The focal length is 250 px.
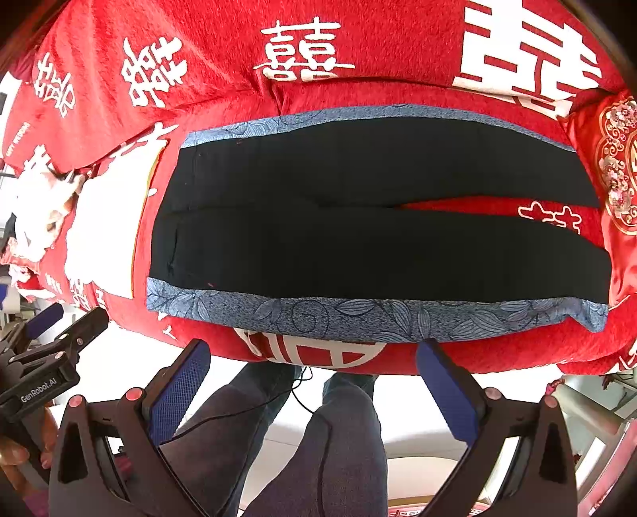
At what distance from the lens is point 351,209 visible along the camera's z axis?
0.313 meters

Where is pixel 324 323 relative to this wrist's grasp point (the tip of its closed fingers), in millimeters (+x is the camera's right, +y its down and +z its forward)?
(13, 31, 181)

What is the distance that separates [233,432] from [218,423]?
3.1 centimetres

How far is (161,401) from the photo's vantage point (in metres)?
0.068

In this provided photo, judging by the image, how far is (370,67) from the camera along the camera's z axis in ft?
0.985

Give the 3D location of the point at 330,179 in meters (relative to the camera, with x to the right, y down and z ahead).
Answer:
(0.025, -0.129, 0.329)

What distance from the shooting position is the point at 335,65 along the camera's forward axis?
1.014 ft

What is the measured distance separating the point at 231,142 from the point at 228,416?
501 mm

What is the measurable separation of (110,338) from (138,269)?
1152 mm

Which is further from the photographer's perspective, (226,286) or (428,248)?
(226,286)

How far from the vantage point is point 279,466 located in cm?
79.7

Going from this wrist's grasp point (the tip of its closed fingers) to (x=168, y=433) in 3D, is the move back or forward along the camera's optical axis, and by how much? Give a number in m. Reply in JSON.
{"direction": "back", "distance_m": 0.062}

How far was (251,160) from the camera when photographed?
1.208 ft

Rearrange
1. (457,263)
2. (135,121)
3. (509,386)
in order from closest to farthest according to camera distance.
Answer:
(457,263)
(135,121)
(509,386)

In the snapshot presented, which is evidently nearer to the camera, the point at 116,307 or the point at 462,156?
the point at 462,156

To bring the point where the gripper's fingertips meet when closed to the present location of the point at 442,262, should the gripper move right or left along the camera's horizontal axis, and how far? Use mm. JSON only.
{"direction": "right", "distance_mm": 159}

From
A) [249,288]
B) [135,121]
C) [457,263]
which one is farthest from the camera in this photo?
[135,121]

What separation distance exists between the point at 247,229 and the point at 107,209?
1.523 ft

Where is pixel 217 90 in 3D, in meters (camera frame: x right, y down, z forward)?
(-0.197, -0.374, 0.376)

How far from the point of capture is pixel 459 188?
0.919 ft

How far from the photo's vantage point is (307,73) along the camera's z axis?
0.334 metres

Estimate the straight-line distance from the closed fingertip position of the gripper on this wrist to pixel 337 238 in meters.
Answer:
0.199

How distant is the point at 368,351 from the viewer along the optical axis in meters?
0.321

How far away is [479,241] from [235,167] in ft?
1.273

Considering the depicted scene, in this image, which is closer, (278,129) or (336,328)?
(336,328)

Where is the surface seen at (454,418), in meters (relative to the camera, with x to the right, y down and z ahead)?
(0.053, 0.056, 0.069)

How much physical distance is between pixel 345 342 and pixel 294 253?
5.49 inches
